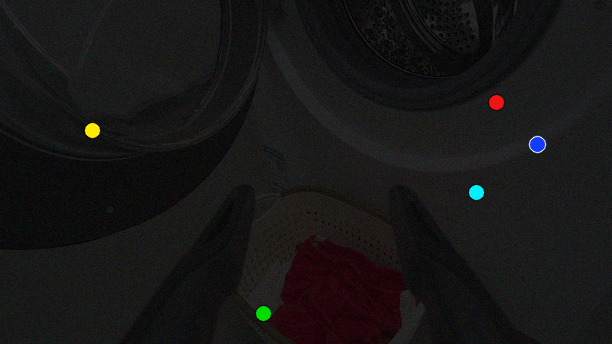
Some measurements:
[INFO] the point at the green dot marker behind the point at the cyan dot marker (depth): 5.4 inches
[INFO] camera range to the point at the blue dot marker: 13.0 inches
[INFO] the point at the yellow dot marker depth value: 11.4 inches
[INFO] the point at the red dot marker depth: 14.0 inches
